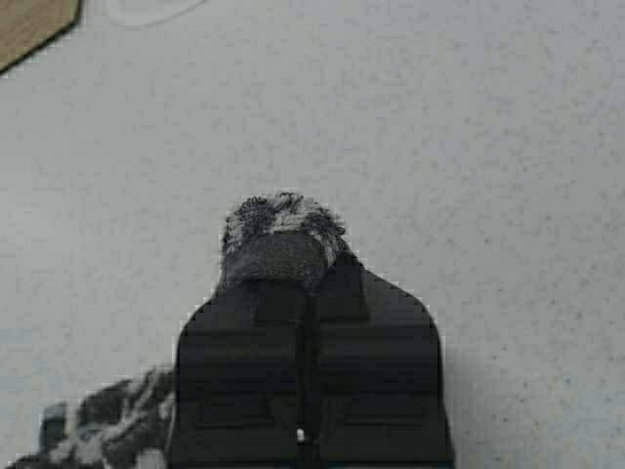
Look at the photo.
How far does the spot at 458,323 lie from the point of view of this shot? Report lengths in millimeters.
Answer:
243
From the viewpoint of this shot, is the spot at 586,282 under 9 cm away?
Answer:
Nope.
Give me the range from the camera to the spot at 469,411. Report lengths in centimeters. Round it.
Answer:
22
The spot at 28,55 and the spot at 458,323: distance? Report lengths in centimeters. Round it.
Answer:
55
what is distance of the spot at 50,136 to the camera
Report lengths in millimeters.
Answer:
498
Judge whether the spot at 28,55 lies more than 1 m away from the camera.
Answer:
Nope.
